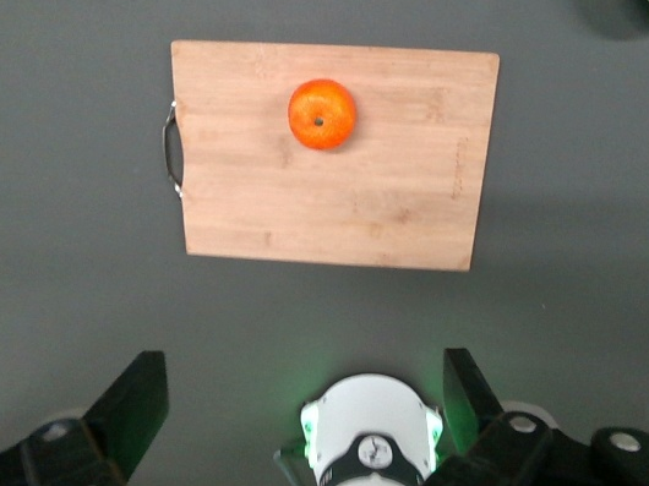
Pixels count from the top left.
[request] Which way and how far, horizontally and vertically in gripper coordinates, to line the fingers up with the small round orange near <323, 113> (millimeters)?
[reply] Left 2mm, then up 119mm.
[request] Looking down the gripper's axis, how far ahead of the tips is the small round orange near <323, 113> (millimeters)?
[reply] 287mm.
